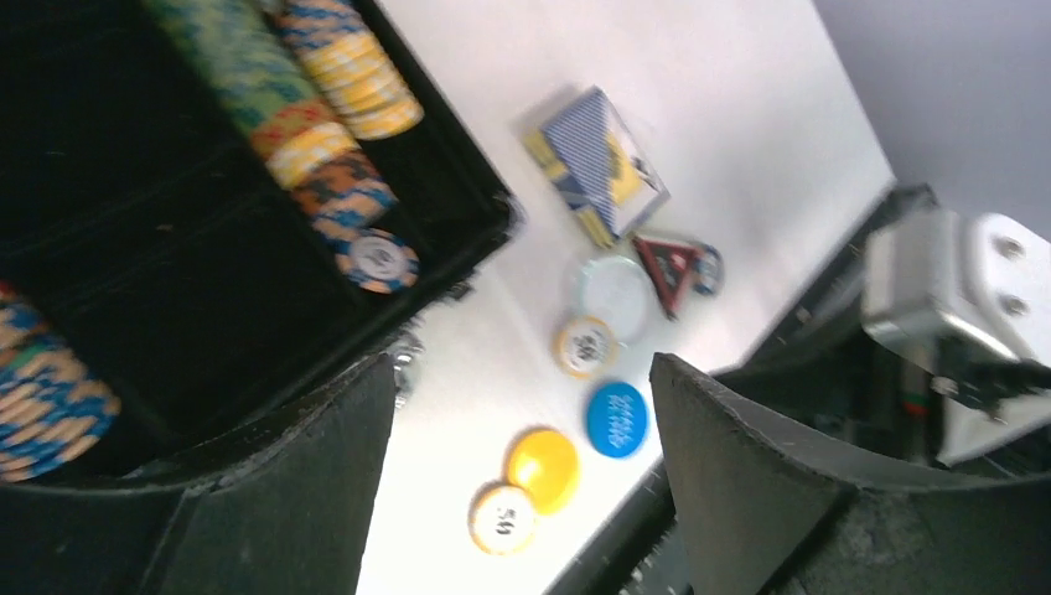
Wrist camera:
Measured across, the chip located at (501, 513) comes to 40 mm.
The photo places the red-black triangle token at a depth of 393 mm.
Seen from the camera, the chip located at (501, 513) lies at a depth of 303 mm.
